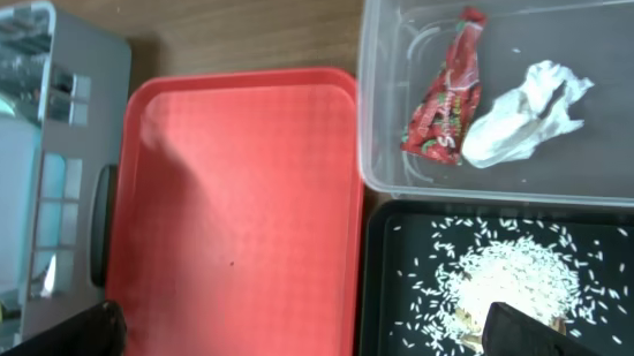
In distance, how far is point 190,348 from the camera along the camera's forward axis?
0.403 meters

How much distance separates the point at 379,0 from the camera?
0.273 metres

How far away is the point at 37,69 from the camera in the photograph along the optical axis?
466mm

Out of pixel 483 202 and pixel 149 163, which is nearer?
pixel 483 202

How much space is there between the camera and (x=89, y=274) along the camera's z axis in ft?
1.384

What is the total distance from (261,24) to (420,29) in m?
0.177

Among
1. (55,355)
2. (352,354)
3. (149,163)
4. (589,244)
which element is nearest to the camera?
(55,355)

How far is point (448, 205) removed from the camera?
1.076 feet

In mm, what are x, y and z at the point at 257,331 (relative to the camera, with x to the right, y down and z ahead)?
(-61, 158, 381)

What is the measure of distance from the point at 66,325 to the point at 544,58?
37.8cm

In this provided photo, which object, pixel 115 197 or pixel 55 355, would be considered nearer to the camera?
pixel 55 355

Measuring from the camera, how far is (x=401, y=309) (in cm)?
34.1

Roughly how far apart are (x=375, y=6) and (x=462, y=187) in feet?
0.557

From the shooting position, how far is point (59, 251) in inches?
15.47

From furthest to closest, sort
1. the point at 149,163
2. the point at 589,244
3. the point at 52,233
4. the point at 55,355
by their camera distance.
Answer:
1. the point at 149,163
2. the point at 52,233
3. the point at 589,244
4. the point at 55,355

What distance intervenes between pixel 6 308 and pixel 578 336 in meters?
0.626

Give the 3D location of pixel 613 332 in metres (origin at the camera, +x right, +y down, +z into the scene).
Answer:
(0.229, 0.119, 0.292)

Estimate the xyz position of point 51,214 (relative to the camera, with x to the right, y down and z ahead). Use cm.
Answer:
(-28.4, 3.9, 38.7)

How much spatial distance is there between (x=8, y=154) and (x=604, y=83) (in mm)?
529

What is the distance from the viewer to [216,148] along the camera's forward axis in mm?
419

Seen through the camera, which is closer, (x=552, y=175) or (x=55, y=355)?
(x=55, y=355)

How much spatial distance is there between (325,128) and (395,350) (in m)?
0.221

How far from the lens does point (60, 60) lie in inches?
15.40
